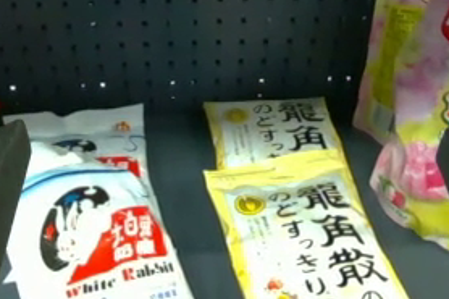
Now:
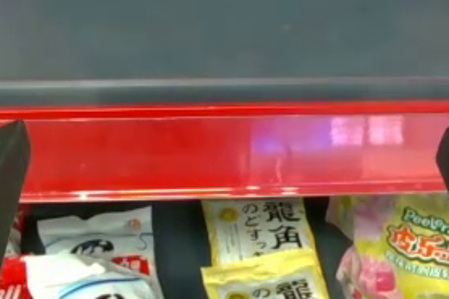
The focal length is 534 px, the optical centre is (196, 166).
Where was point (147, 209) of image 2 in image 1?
[138, 108]
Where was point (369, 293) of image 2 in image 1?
[415, 192]
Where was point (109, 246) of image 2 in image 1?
[90, 146]
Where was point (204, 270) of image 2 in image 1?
[207, 174]
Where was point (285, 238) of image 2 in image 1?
[306, 139]
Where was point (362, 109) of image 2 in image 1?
out of view
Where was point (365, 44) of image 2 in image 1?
out of view
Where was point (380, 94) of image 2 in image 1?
out of view
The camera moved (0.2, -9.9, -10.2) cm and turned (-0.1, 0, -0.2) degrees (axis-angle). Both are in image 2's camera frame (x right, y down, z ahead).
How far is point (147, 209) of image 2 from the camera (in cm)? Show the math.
In image 1: (138, 108)
Lens distortion: small
Corrected for the turn = (138, 108) rotated by (0.1, 0, 0.2) degrees = (138, 107)
Disparity in y = 107 − 209 = -102 px
Pixels from centre = 107 − 166 = -59 px
Depth = (focal length × move down − pixels from centre × move ahead) ÷ disparity = (534 × (-9.9) − (-59) × (-10.2)) ÷ (-102) = (-5286.6 − 601.8) ÷ (-102) = -5888.4 ÷ (-102) = 57.7 cm
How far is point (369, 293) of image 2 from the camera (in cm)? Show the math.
In image 1: (415, 192)
Lens distortion: small
Corrected for the turn = (415, 192) rotated by (0.1, 0, 0.2) degrees = (415, 192)
Disparity in y = 192 − 293 = -101 px
Pixels from centre = 192 − 166 = 26 px
Depth = (focal length × move down − pixels from centre × move ahead) ÷ disparity = (534 × (-9.9) − 26 × (-10.2)) ÷ (-101) = (-5286.6 − (-265.2)) ÷ (-101) = -5021.4 ÷ (-101) = 49.7 cm
